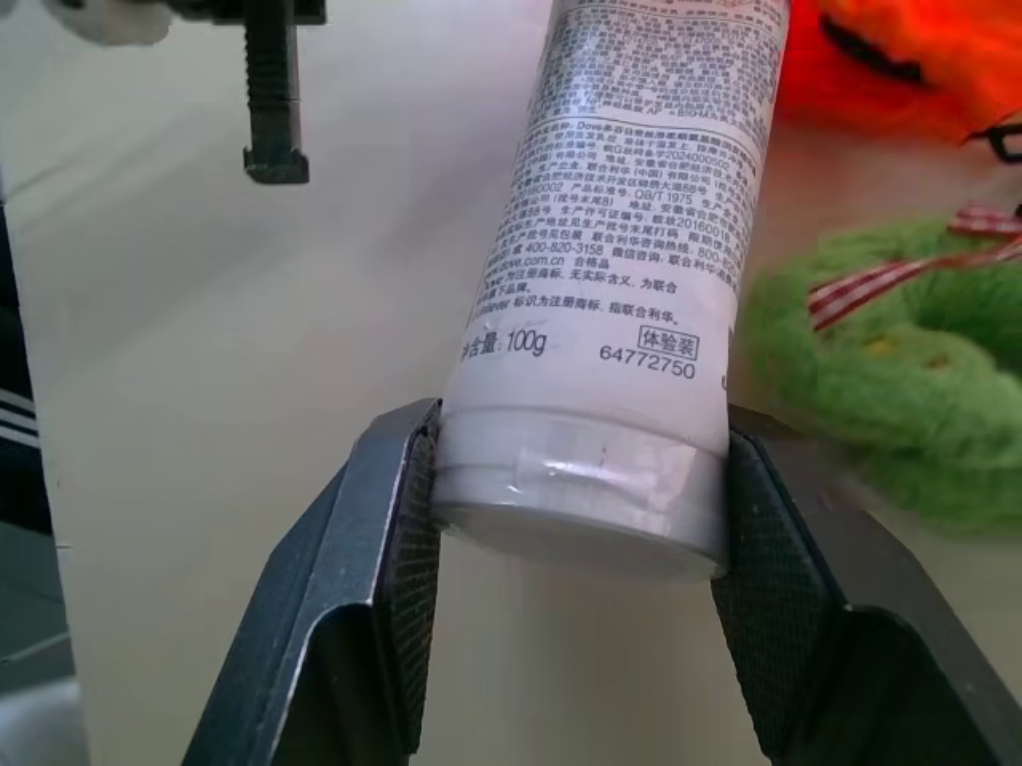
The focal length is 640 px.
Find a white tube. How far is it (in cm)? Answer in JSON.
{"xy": [583, 454], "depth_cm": 7.3}
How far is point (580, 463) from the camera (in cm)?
7.3
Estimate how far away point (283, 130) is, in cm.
14.7
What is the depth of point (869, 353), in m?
0.11
